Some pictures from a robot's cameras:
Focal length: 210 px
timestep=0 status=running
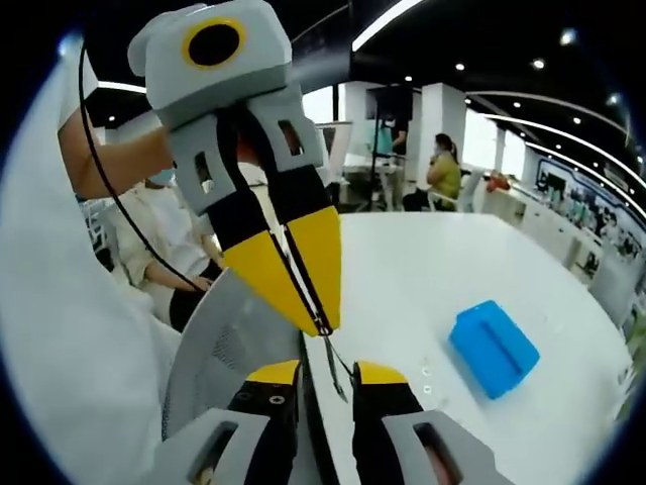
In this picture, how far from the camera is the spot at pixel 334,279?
0.088 metres
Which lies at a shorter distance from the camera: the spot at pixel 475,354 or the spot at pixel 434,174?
the spot at pixel 475,354
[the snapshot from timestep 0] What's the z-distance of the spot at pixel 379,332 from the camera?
0.346 metres
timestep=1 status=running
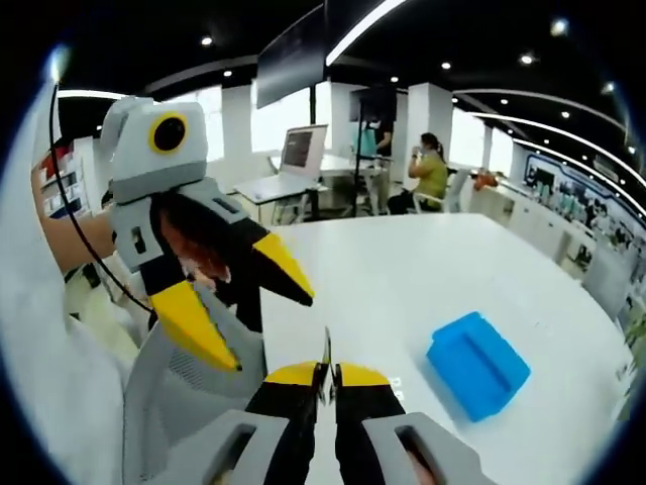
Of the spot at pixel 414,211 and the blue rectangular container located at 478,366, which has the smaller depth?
the blue rectangular container located at 478,366
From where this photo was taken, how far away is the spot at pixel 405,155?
4.222 metres
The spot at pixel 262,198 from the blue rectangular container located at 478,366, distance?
0.736 metres
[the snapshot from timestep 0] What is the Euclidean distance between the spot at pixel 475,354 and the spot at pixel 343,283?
0.304 metres
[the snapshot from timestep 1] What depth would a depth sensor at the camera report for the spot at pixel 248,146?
3.764 metres
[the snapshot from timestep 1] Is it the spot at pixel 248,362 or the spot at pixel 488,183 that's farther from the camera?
the spot at pixel 488,183
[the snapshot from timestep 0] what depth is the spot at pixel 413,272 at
0.494 metres
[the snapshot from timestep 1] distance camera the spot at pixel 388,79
3.068 metres
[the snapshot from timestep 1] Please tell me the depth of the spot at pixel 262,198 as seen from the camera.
0.677 metres
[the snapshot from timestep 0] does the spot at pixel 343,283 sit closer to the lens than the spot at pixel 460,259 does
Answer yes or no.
yes
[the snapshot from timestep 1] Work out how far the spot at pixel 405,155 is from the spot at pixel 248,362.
5.056 metres
